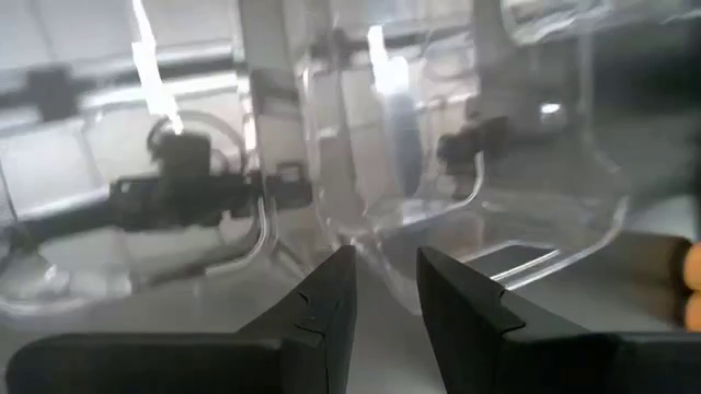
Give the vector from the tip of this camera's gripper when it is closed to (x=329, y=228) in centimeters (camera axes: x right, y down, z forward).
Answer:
(-2.7, 0.0, 14.0)

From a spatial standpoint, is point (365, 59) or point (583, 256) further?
point (583, 256)

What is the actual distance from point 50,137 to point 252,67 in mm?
110

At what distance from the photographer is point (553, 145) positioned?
0.332 metres

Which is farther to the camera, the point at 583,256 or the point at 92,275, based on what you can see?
the point at 583,256

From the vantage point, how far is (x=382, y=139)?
0.257 m

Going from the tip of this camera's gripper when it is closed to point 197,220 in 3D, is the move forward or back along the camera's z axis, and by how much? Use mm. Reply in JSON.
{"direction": "forward", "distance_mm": 104}

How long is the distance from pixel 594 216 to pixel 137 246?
419mm

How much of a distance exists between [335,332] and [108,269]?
18.8cm

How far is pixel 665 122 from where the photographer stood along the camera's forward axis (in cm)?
40.6

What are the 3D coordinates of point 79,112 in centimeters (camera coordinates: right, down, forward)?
(-14.3, -4.6, 18.3)

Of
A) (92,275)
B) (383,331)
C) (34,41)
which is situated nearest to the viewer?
(34,41)

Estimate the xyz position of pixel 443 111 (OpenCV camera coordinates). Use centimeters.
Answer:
(6.9, -7.0, 27.5)

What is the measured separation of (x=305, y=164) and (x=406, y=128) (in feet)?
0.270

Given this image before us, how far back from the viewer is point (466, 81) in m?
0.280

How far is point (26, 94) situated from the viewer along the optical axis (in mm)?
173

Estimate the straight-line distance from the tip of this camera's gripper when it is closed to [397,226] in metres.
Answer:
0.165

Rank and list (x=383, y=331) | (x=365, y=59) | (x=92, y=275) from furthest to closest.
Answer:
(x=383, y=331)
(x=365, y=59)
(x=92, y=275)

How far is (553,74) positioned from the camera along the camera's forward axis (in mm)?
319

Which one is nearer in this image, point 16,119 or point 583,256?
point 16,119

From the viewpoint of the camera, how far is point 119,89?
18.8cm

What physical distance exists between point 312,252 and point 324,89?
111mm

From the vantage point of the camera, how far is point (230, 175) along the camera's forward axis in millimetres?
218

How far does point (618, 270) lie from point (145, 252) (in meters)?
0.481

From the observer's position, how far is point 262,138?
222 millimetres

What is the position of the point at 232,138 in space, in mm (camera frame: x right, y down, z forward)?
(-73, -38, 215)

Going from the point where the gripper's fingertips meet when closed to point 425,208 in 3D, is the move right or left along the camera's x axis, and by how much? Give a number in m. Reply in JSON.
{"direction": "right", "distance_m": 0.047}
